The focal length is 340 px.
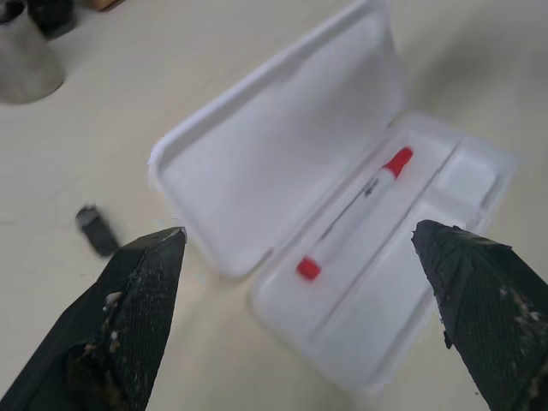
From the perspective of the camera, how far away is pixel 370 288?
8.00 inches

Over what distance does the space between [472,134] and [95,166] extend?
31.0 cm

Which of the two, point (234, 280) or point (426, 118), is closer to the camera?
point (234, 280)

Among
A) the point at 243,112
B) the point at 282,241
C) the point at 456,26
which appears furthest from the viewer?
the point at 456,26

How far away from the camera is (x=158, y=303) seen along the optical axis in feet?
0.258

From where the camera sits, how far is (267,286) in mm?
208

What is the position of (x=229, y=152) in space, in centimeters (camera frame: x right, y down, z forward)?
(-2.4, -2.9, 17.9)

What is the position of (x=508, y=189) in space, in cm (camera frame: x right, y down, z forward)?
(16.4, -1.2, 23.4)

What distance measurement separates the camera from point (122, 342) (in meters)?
0.062

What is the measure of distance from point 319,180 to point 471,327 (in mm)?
173

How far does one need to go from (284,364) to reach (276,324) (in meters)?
0.022

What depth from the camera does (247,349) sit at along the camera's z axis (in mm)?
188

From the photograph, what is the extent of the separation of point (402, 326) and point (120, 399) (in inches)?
6.50

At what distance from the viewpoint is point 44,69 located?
33.2cm

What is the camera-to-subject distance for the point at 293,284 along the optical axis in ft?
0.681

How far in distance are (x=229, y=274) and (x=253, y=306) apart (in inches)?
0.97

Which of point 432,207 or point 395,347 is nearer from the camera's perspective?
point 395,347

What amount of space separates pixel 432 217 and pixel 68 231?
0.258m

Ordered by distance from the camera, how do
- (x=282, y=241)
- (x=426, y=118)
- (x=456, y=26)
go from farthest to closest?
(x=456, y=26), (x=426, y=118), (x=282, y=241)

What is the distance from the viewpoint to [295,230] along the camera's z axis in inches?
8.94

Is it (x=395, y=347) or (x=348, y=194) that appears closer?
(x=395, y=347)

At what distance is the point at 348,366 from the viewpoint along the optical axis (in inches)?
7.04

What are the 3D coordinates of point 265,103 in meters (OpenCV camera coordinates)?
(-0.005, -0.058, 0.187)
